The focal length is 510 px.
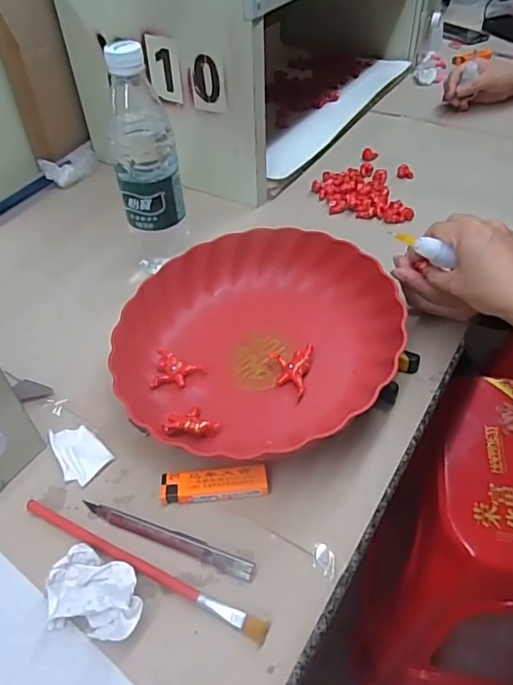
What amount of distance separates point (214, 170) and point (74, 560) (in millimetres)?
491

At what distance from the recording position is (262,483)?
15.08 inches

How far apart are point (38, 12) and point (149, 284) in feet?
1.349

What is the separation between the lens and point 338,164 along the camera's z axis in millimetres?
728

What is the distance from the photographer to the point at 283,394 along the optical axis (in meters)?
0.439

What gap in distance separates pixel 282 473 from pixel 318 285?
0.190m

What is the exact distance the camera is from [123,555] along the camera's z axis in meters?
0.349

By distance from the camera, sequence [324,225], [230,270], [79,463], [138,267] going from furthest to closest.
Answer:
[324,225] → [138,267] → [230,270] → [79,463]

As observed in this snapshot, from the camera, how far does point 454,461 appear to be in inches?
26.46

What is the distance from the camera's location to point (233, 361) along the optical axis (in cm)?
47.2

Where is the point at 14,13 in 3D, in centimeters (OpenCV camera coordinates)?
(-28.7, -39.0, 60.9)

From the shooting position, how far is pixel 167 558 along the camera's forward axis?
1.165 feet

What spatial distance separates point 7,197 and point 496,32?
108.6 centimetres

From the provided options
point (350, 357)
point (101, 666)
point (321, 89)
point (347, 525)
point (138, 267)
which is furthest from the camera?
point (321, 89)

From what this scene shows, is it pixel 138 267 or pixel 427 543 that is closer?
pixel 138 267

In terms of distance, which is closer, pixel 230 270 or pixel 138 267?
pixel 230 270

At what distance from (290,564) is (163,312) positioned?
10.09 inches

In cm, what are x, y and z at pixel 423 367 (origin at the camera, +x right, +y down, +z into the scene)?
(15.3, 2.3, 46.9)

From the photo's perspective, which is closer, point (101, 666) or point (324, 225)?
point (101, 666)

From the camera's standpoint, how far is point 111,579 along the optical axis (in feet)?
1.103

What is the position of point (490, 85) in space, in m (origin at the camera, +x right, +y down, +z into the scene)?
(0.377, -0.412, 0.826)

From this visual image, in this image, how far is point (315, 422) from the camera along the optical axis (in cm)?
41.5

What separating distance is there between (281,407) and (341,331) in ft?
0.303
